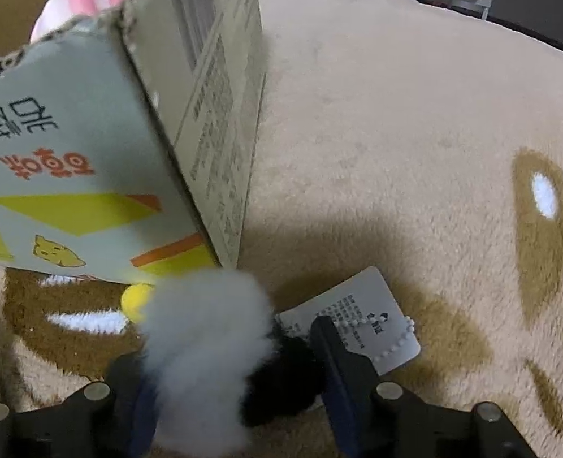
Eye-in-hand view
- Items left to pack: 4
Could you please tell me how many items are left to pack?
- There are 4 items left to pack.
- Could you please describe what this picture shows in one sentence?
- A fluffy white-and-black item with a white tag lies beside a printed cardboard box on a beige and brown patterned fabric, with dark gripper fingers at the bottom edge.
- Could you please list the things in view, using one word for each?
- Box, toy, tag, fabric, gripper
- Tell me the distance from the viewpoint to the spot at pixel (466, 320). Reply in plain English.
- Close to 125 mm.
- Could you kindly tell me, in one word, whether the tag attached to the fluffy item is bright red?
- White
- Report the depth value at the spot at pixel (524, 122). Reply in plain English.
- Somewhere near 176 mm.
